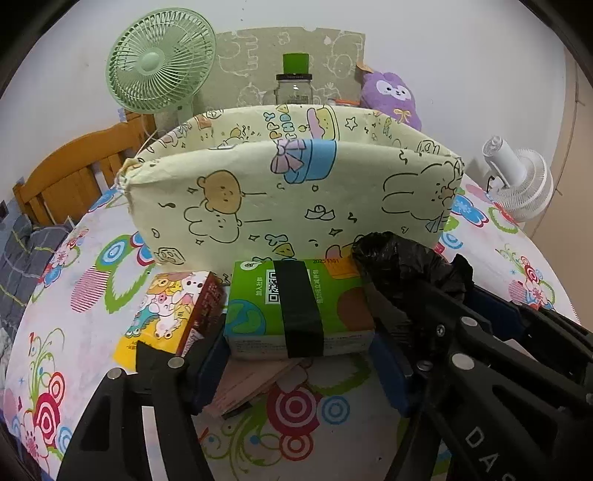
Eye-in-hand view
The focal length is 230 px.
How far is the green tissue pack at x=297, y=307 from me, looking through this camera (millimetres)? Reply in plain English.
Answer: It's about 109 millimeters away.
Is the cartoon fabric bin at x=289, y=192 set back farther from the camera than the point at x=338, y=117? Reply YES or NO.
Answer: NO.
Estimate how far from the lens the point at x=318, y=226 is. In millimetres, please. Reply in plain English.
Answer: Roughly 121 millimeters from the viewpoint.
Is the point at x=121, y=212 less than 200 millimeters from the camera? Reply YES or NO.
Answer: NO.
Along the viewing direction, how far away is the point at x=314, y=295 (millimetres)? Reply in plain English.
Answer: Its depth is about 114 millimeters.
Is the point at x=232, y=186 set back farther from the camera than the point at x=188, y=359? Reply YES or NO.
Answer: YES.
What's the depth of the point at x=361, y=67 in this frame (millimetres)? Reply in plain English.
Answer: 394 millimeters or so.
Give me the direct distance from the point at x=338, y=117 to the green tissue pack at x=297, y=307. In millimetres, please. Reply in plain English.
Answer: About 198 millimeters, straight-line.
